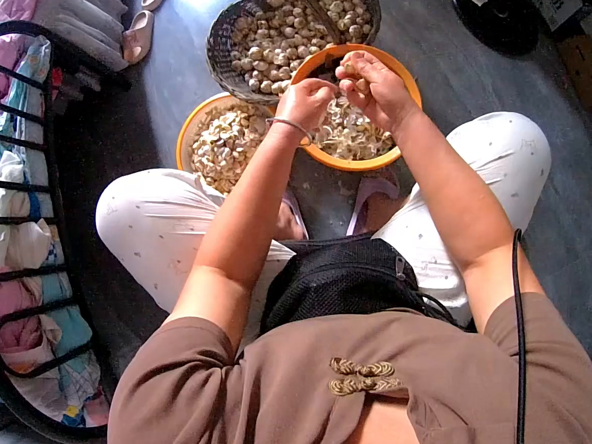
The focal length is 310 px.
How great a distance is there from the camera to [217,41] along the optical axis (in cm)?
73.5

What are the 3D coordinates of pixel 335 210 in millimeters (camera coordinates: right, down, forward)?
(108, -32, 849)

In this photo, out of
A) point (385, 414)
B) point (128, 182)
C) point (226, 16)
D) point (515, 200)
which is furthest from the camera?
point (226, 16)

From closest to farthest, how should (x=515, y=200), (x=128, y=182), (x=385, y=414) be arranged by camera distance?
1. (x=385, y=414)
2. (x=515, y=200)
3. (x=128, y=182)

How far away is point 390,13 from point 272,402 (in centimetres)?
107.8

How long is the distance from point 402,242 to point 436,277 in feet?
0.245

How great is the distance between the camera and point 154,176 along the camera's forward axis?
1.418 ft

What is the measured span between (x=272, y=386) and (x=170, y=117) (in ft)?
3.055

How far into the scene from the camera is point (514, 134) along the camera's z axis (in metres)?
0.340

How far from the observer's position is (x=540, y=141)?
1.075 ft

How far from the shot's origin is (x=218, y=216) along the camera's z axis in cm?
39.7

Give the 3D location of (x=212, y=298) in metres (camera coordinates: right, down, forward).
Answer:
(-0.090, 0.083, 0.322)

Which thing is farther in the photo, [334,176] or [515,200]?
[334,176]

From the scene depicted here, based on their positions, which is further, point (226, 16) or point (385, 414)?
point (226, 16)

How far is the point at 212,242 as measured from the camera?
392 millimetres

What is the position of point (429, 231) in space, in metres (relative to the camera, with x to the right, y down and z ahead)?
(0.195, 0.014, 0.426)

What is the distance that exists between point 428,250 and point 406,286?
0.080 meters

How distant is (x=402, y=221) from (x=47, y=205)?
26.58 inches

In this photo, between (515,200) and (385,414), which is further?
(515,200)

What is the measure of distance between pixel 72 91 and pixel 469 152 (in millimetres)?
1093

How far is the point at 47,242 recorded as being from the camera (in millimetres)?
434

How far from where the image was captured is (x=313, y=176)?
862mm

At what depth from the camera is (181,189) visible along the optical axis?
44.2 centimetres
